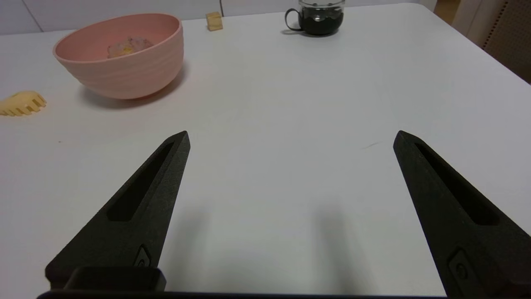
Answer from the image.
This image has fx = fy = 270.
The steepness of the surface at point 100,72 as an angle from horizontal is 74 deg.
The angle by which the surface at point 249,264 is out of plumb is 90 deg.
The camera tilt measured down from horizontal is 43 deg.
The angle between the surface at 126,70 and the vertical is 20 deg.
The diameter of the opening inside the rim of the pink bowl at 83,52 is 14.5 cm.
